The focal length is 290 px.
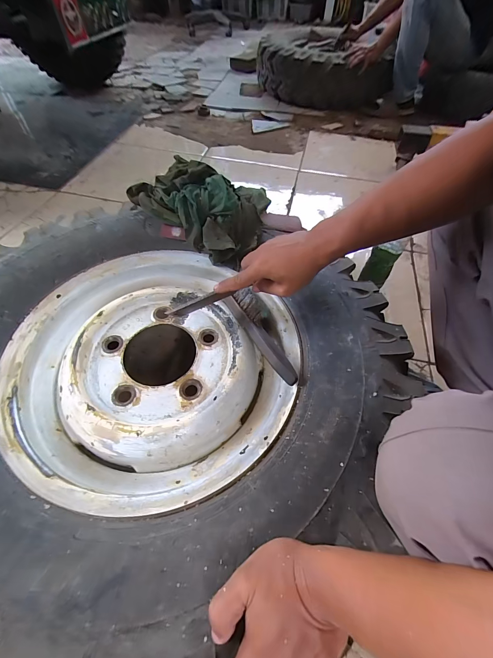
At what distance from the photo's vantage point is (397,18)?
1352 millimetres

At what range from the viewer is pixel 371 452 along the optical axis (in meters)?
0.336

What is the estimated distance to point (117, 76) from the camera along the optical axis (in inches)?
68.81

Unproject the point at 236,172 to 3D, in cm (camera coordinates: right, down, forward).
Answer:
(-4.1, -66.4, 121.3)

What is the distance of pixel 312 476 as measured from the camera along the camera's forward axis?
31.7 centimetres

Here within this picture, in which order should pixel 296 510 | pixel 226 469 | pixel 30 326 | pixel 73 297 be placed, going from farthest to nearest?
pixel 73 297, pixel 30 326, pixel 226 469, pixel 296 510

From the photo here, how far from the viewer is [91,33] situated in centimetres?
93.4

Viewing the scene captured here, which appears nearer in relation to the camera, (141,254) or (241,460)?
(241,460)

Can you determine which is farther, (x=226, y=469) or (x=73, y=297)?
(x=73, y=297)

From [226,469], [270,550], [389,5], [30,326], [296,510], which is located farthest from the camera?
[389,5]

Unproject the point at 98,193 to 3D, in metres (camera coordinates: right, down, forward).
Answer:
(-0.517, -0.475, 1.001)

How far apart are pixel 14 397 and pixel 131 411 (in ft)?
0.522

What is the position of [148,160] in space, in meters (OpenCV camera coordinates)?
(-0.403, -0.693, 1.175)

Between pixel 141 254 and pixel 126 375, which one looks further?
pixel 141 254

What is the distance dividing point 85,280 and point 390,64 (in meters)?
1.846

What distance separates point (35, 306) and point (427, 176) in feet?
1.905

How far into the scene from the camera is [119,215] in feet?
1.921

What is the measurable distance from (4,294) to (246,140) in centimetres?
120.3

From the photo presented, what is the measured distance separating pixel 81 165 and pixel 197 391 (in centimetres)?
117.0

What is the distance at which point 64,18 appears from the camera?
834 millimetres

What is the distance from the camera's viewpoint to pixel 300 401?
0.394 meters

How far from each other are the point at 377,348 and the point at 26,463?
0.484 m

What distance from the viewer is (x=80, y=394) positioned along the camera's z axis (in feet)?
1.317
